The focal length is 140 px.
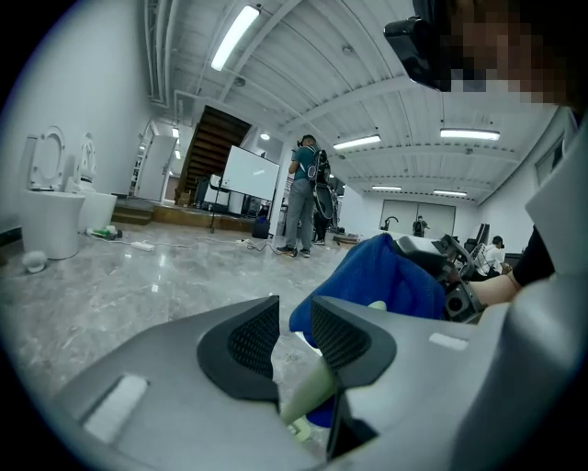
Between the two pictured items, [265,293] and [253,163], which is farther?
[253,163]

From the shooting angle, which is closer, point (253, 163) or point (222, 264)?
point (222, 264)

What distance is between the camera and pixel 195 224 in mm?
2451

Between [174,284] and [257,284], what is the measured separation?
0.521 metres

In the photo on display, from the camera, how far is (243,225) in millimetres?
3086

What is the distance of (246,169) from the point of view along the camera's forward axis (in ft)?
8.389

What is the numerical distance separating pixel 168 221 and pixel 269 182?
2.228 m

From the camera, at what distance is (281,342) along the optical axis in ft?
1.519

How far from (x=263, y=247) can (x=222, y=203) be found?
8.333 feet

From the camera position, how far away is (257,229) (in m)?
2.825

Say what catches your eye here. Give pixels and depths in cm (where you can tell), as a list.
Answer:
- whiteboard (250,173): 260.9 cm
- person (301,198)
- grey marble floor (137,286)

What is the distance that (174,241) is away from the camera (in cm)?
127.3

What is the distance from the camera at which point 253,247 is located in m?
1.887

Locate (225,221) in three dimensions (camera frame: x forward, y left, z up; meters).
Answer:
(2.829, 1.523, 0.280)

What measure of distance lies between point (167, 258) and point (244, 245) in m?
1.130

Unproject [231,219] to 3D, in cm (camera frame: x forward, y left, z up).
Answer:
(291.3, 140.9, 32.6)

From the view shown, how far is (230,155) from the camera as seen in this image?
2320mm
